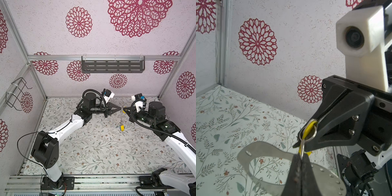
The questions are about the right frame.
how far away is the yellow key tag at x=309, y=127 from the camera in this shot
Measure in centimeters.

approx. 11.0 cm

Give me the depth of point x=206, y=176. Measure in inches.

approx. 12.9 in

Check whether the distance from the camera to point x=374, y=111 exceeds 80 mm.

yes

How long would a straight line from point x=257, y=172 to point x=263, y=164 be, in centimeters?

approx. 3.2 cm

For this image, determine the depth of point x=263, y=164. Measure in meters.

approx. 0.404 m

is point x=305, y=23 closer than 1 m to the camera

yes

